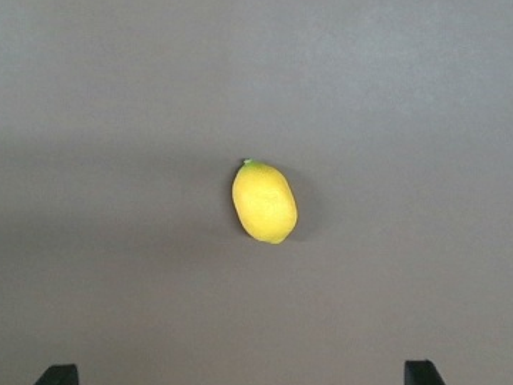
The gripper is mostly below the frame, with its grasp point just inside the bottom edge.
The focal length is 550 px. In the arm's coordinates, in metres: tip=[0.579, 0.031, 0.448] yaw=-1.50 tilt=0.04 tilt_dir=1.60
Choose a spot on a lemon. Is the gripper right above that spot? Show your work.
Lemon: pixel (262, 194)
Spot straight below the gripper: (280, 183)
Gap right in the image ≈ -0.017 m
Gap up in the image ≈ -0.011 m
Image right, in the arm's axes = (cos(yaw), sin(yaw)) = (cos(-1.50), sin(-1.50)) = (0.071, -0.997)
Image up, in the arm's axes = (-sin(yaw), cos(yaw)) = (0.997, 0.071)
Move = gap right · image right + gap up · image up = -0.017 · (0.071, -0.997) + (-0.011) · (0.997, 0.071) = (-0.012, 0.016) m
Target = tip + move = (0.579, 0.031) + (-0.012, 0.016) = (0.567, 0.047) m
Length of the move = √((-0.012)² + 0.016²) = 0.02000 m
Lined up (within 0.02 m)? 0.02000 ≥ 0.02, so no
